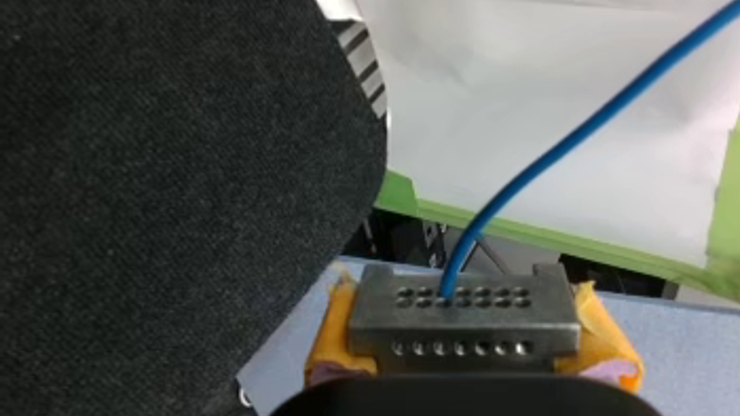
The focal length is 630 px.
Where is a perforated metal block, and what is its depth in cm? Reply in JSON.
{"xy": [506, 326], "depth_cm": 11.1}
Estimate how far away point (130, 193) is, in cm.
37.1
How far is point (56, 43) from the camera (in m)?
0.340
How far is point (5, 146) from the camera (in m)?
0.322
